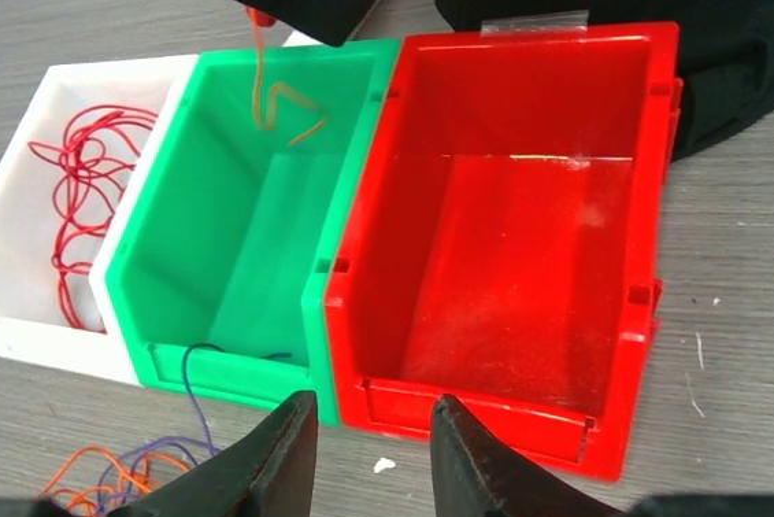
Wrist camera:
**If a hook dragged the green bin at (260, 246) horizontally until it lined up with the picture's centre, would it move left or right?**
Right

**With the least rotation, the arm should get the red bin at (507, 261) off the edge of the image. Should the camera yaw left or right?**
Left

